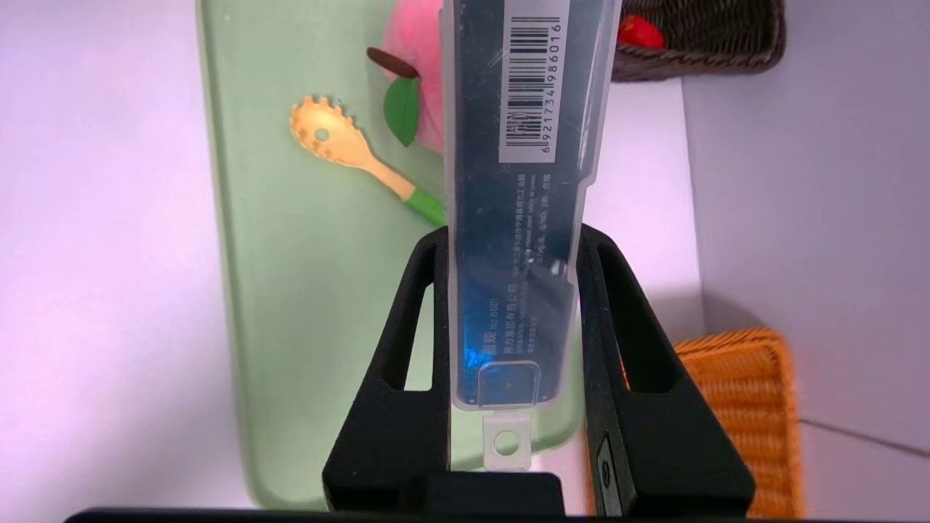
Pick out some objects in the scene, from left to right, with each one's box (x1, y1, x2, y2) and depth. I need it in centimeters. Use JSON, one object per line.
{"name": "green tray", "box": [199, 0, 583, 509], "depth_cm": 33.6}
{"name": "yellow slotted spoon", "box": [290, 97, 445, 227], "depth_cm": 32.9}
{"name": "pink plush peach", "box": [368, 0, 443, 154], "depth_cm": 30.4}
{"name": "dark brown wicker basket", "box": [612, 0, 786, 82], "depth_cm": 43.2}
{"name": "red object", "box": [618, 15, 665, 49], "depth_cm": 40.9}
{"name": "orange woven basket", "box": [675, 329, 802, 519], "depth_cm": 42.3}

